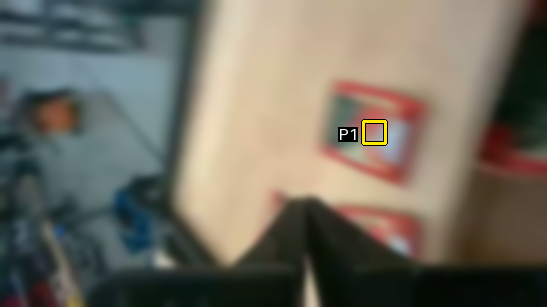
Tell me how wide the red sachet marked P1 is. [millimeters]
68
